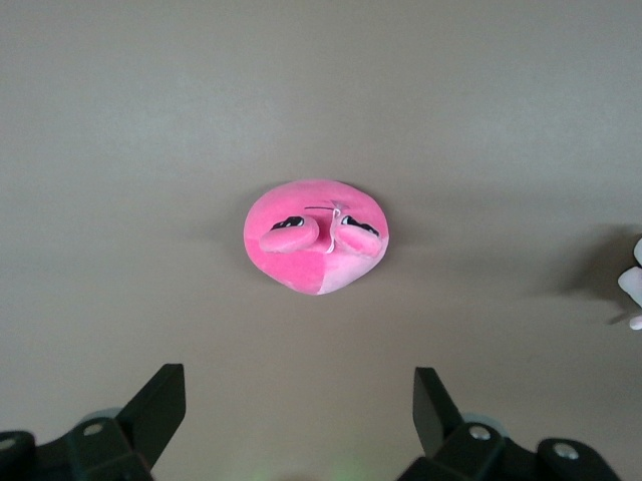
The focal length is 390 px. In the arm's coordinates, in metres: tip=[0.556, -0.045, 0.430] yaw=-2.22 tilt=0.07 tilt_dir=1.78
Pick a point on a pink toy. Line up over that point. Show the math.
Pink toy: at (315, 232)
Spot straight below the gripper: (327, 262)
Error right in the picture ≈ -0.011 m
Error up in the picture ≈ 0.039 m
Picture right, in the arm's axes = (cos(yaw), sin(yaw)) = (cos(-2.22), sin(-2.22)) = (-0.605, -0.797)
Picture up, in the arm's axes = (-sin(yaw), cos(yaw)) = (0.797, -0.605)
Move = error right · picture right + error up · picture up = -0.011 · (-0.605, -0.797) + 0.039 · (0.797, -0.605) = (0.038, -0.015) m
Goal = tip + move = (0.556, -0.045) + (0.038, -0.015) = (0.594, -0.060) m
Length of the move = √(0.038² + (-0.015)²) = 0.041 m
Already lined up (within 0.02 m)? 0.041 ≥ 0.02, so no
